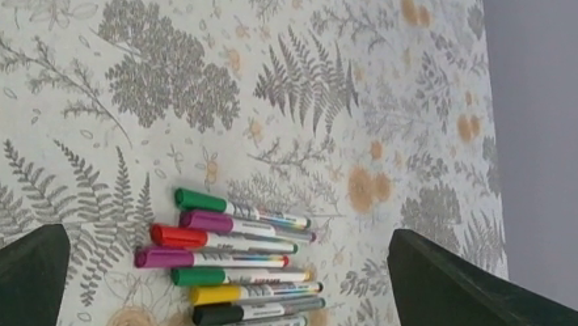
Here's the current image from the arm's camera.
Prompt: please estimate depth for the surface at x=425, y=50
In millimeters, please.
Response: approx. 723 mm

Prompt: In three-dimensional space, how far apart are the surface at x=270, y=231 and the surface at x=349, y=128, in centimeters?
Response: approx. 16.3 cm

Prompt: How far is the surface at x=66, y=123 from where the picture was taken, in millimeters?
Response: approx. 326 mm

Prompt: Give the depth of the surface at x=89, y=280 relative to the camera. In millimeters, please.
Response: approx. 324 mm

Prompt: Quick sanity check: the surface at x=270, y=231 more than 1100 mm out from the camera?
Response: no

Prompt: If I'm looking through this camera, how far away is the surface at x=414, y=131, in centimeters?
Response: approx. 67.1 cm

